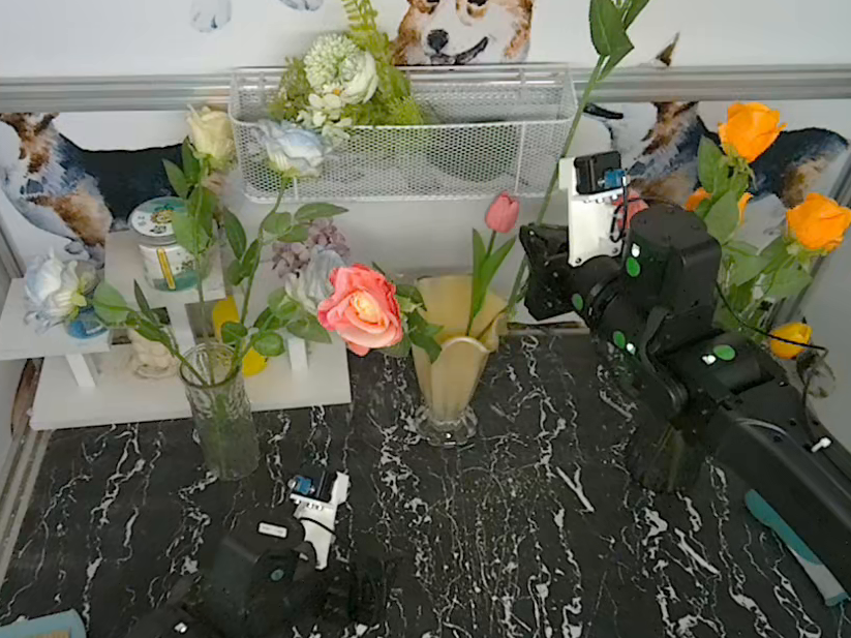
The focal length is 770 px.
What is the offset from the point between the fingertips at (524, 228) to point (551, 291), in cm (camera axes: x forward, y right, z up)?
-7.3, 1.1, -7.3
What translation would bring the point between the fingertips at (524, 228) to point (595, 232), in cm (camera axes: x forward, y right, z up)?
-9.7, 4.3, -2.5
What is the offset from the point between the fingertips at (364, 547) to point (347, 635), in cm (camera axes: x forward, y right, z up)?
10.9, -2.2, -12.6
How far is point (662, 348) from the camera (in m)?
0.596
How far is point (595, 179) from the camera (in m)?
0.632
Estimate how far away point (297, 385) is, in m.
1.174
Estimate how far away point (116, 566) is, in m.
0.987
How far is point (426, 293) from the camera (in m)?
1.003
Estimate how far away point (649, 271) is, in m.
0.580
